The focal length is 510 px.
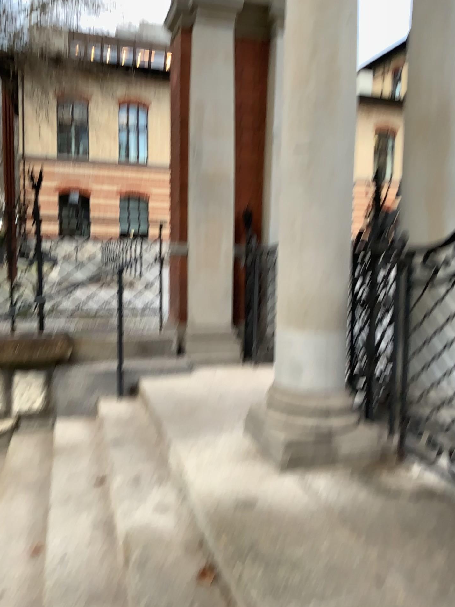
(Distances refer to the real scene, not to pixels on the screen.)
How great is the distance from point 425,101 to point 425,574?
7.37 ft

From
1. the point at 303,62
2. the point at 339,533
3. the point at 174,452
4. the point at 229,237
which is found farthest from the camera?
the point at 229,237

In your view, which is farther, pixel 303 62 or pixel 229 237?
pixel 229 237

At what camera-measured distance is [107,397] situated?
161 inches

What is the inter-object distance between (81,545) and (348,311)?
175 centimetres

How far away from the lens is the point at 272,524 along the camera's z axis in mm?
1974

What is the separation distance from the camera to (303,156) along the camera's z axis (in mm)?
2473

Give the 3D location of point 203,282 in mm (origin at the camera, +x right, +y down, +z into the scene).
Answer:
(-221, -190, 4631)

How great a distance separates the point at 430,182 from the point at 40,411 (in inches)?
132

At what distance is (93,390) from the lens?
13.8 ft

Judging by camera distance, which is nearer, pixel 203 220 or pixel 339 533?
pixel 339 533

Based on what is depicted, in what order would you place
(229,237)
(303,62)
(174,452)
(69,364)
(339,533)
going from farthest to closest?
(229,237)
(69,364)
(174,452)
(303,62)
(339,533)

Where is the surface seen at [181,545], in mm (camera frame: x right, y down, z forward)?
(-186, 983, 2068)

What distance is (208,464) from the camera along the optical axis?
252 centimetres

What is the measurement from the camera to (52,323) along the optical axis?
4385mm

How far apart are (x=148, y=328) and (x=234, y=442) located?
2088 mm

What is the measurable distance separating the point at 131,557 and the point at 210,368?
2286 millimetres

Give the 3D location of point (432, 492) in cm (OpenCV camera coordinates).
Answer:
(91, 84, 226)

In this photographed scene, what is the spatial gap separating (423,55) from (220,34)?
2.33 metres

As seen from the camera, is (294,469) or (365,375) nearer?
(294,469)

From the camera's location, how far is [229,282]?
4.78 metres

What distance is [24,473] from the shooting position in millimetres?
3365

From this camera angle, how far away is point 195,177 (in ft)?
14.9
